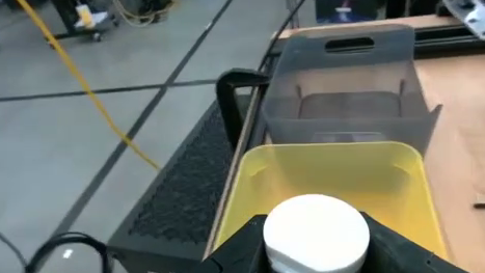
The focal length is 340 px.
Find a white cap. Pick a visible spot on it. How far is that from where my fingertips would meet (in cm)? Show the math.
Where the fingertips would meet: at (307, 225), depth: about 11.0 cm
White cap: at (316, 228), depth: about 8.7 cm
Forward = object depth - fingertip depth = 8.7 - 11.0 = -2.3 cm
Right of the fingertips: about 0.0 cm
Down from the fingertips: about -0.3 cm
Straight-line distance = sqrt(forward^2 + right^2 + down^2) = sqrt((-2.3)^2 + 0.0^2 + (-0.3)^2) = 2.3 cm
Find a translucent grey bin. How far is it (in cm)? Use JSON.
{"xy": [343, 97], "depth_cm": 41.9}
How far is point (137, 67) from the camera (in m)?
2.891
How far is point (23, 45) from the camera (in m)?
3.916
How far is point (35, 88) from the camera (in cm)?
286.0
